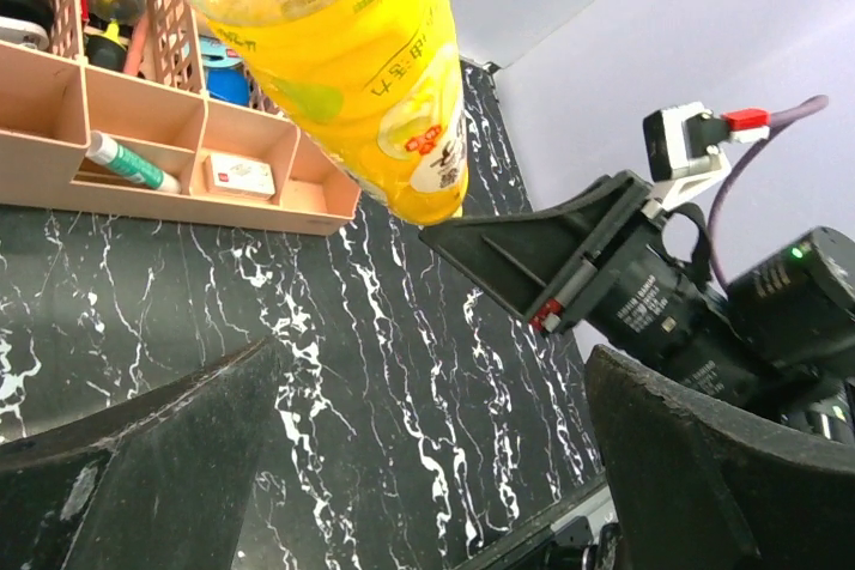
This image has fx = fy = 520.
gripper has to go right for the yellow bottle near <351, 60>?
a: Yes
b: No
Answer:
b
By how much should the gripper move forward to bring its tips level with the yellow bottle near <351, 60>?
a: 16 mm
b: 60 mm
c: 31 mm
Answer:
b
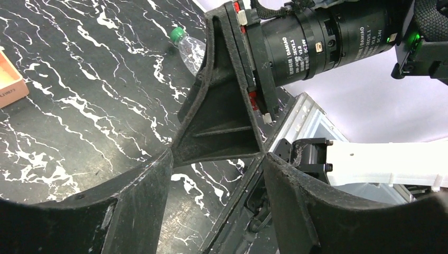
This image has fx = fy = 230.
gripper has to go right for the cap near <178, 32>?
a: No
b: Yes
Answer:
a
By how much should the gripper move forward to bring its tips level with the cap near <178, 32>?
a: 669 mm
b: 1099 mm
c: 247 mm
d: 407 mm
Answer:
d
